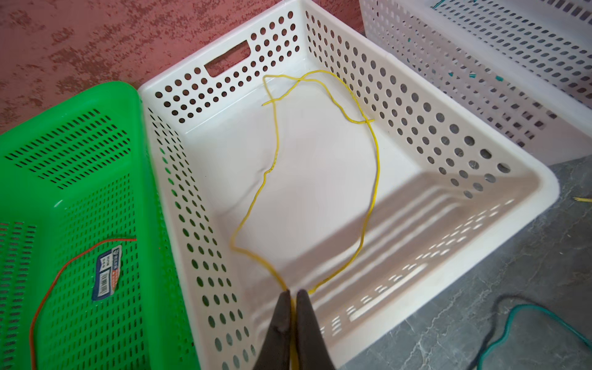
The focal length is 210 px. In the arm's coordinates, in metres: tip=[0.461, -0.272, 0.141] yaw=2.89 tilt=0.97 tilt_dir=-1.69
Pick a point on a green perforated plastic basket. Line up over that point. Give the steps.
Green perforated plastic basket: pixel (79, 195)
Where the gripper would land: (318, 301)
Offset right in the picture ≈ -0.358 m
Offset up in the picture ≈ 0.137 m
Picture right, in the arm's axes = (cos(yaw), sin(yaw)) = (cos(2.89), sin(2.89)) = (-0.969, 0.249)
Picture up, in the arm's axes = (-sin(yaw), cos(yaw)) = (-0.249, -0.969)
Move = offset right × picture right + offset up × picture up = -0.358 × (-0.969, 0.249) + 0.137 × (-0.249, -0.969) = (0.313, -0.222) m
Goal = tip + move = (0.461, -0.272) + (0.313, -0.222) = (0.774, -0.494) m
Distance to move = √(0.313² + (-0.222)²) = 0.384 m
Lined up before the move (within 0.02 m)? 0.384 ≥ 0.02, so no
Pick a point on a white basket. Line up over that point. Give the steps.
White basket: pixel (442, 219)
Where the gripper would land: (318, 301)
Offset right in the picture ≈ 0.129 m
Offset up in the picture ≈ 0.067 m
Picture right, in the arm's axes = (cos(yaw), sin(yaw)) = (cos(2.89), sin(2.89)) = (-0.969, 0.249)
Picture up, in the arm's axes = (-sin(yaw), cos(yaw)) = (-0.249, -0.969)
Move = offset right × picture right + offset up × picture up = 0.129 × (-0.969, 0.249) + 0.067 × (-0.249, -0.969) = (-0.142, -0.033) m
Goal = tip + move = (0.461, -0.272) + (-0.142, -0.033) = (0.319, -0.305) m
Distance to move = √((-0.142)² + (-0.033)²) = 0.146 m
Lined up before the move (within 0.02 m)? 0.146 ≥ 0.02, so no
